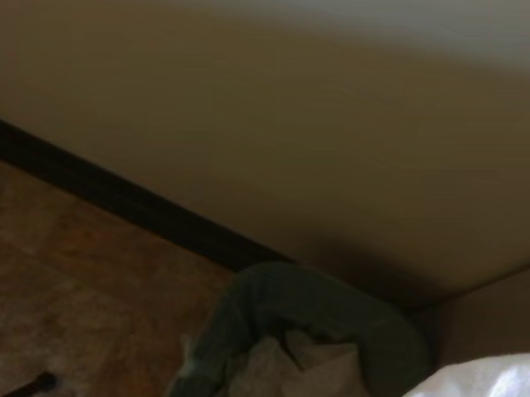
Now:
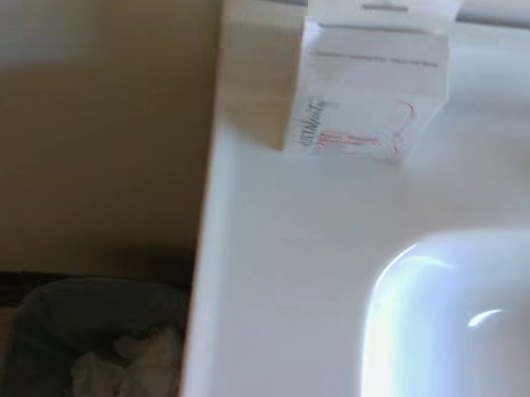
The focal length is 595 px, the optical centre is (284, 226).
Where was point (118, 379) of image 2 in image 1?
[286, 377]
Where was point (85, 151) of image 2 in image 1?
[441, 161]
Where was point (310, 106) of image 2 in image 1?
out of view
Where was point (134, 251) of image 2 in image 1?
[360, 256]
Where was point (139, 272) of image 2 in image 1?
[339, 273]
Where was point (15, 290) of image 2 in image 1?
[201, 235]
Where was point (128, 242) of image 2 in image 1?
[365, 247]
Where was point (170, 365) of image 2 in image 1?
[345, 386]
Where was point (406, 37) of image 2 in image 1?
out of view
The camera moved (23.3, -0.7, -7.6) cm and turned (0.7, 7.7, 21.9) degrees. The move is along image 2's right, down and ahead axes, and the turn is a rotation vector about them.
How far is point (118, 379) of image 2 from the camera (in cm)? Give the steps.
In image 1: (286, 377)
Lens distortion: small
With the camera's turn undone = (286, 377) rotated by (-0.7, -7.7, -21.9) degrees = (266, 388)
Shift in x = 266 − 118 = 148 px
Pixels from centre = 266 − 284 = -18 px
Depth = (focal length × move right − pixels from centre × move ahead) ÷ shift = (595 × 23.3 − (-18) × (-7.6)) ÷ 148 = (13863.5 − 136.8) ÷ 148 = 13726.7 ÷ 148 = 92.7 cm
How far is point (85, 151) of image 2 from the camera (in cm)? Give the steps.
In image 1: (441, 161)
Lens distortion: small
With the camera's turn undone = (441, 161) rotated by (-0.7, -7.7, -21.9) degrees = (327, 132)
Shift in x = 327 − 85 = 242 px
Pixels from centre = 327 − 284 = 43 px
Depth = (focal length × move right − pixels from centre × move ahead) ÷ shift = (595 × 23.3 − 43 × (-7.6)) ÷ 242 = (13863.5 − (-326.8)) ÷ 242 = 14190.3 ÷ 242 = 58.6 cm
